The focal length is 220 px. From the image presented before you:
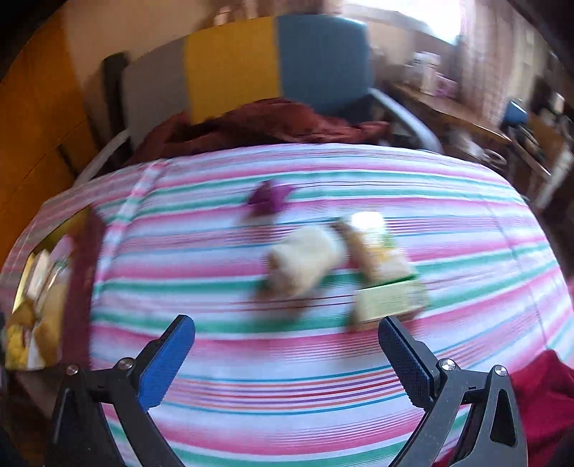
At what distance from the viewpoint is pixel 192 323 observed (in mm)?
107

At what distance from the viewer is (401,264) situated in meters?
0.206

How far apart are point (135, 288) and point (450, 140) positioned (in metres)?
1.131

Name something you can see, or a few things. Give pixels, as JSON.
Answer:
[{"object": "red sleeve", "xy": [545, 388]}]

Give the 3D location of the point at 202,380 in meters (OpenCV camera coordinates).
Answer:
(-0.075, 0.116, 0.164)

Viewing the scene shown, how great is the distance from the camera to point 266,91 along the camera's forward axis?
0.693 m

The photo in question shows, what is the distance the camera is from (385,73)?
789 millimetres

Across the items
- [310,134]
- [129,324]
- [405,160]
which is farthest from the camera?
[310,134]

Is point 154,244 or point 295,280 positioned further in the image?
point 154,244

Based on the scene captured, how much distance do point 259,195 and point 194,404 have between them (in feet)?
0.791

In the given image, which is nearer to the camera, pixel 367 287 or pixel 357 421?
pixel 357 421

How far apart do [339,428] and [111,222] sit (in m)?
0.434

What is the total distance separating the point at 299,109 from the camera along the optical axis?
44.2 cm

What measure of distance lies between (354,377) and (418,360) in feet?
0.374

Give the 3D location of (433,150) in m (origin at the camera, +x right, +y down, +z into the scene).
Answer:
(0.382, -0.261, 0.435)

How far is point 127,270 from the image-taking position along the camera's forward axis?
23.9 centimetres

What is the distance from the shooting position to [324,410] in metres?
0.146

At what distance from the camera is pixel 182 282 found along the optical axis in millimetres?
227
